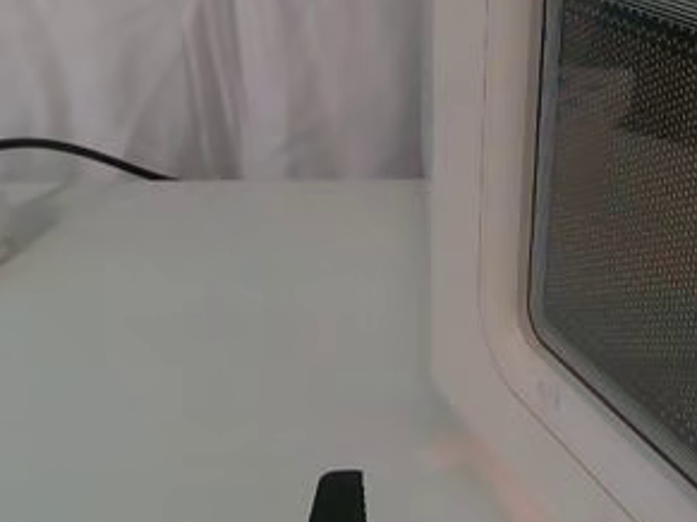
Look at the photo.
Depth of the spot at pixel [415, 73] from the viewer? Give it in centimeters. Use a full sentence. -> The camera sees the spot at pixel [415, 73] at a depth of 67 cm.
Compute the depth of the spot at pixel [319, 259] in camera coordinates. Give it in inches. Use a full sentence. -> The camera sees the spot at pixel [319, 259] at a depth of 21 in.
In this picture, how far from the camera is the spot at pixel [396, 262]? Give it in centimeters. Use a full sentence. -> Measured from the camera, the spot at pixel [396, 262] is 53 cm away.
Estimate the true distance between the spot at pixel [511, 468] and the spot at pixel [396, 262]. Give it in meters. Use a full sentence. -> Going straight from the spot at pixel [511, 468] to the spot at pixel [396, 262] covers 0.21 m.
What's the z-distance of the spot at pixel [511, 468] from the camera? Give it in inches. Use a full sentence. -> The estimated depth of the spot at pixel [511, 468] from the camera is 13 in.
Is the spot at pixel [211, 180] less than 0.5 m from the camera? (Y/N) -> N
